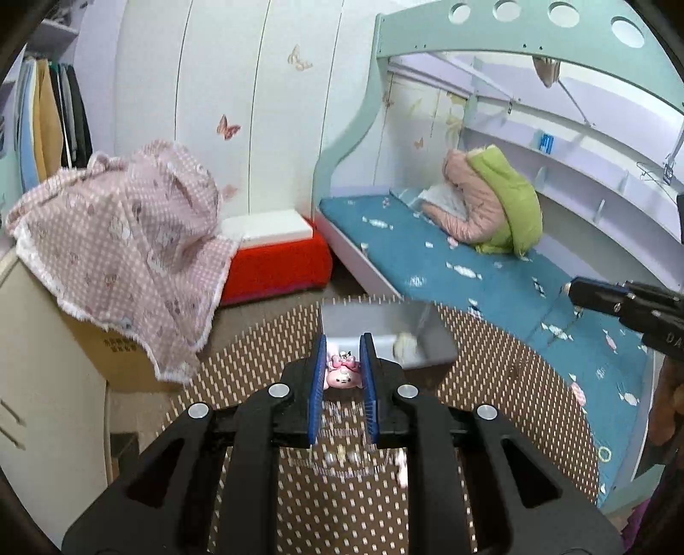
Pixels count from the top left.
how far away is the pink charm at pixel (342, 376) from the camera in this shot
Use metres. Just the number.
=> 0.126
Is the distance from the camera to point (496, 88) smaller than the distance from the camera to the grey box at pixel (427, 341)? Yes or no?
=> no
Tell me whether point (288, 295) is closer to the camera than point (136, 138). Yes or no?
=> no
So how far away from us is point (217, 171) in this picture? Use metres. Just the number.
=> 1.180
